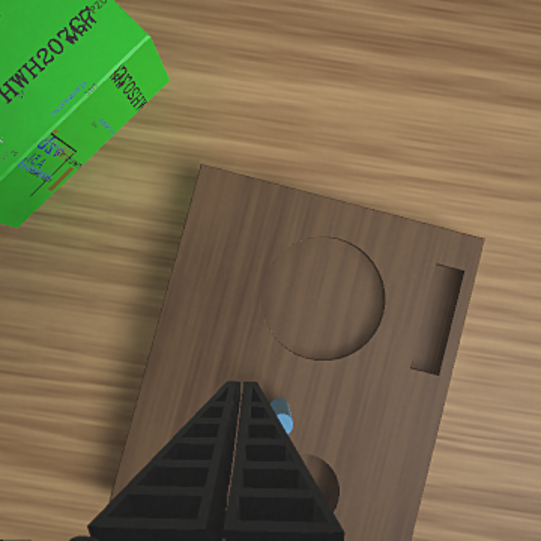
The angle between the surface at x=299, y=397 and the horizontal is 0°.
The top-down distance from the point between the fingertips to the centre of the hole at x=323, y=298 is 3.6 cm.
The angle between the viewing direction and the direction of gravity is 2°.
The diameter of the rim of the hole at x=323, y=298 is 4.9 cm.
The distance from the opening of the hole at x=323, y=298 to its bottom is 0.3 cm.
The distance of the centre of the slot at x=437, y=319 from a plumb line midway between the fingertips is 7.6 cm.
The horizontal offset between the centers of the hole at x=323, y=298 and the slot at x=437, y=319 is 4.6 cm.
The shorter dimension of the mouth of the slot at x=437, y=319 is 1.2 cm.
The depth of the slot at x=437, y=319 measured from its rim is 0.5 cm.
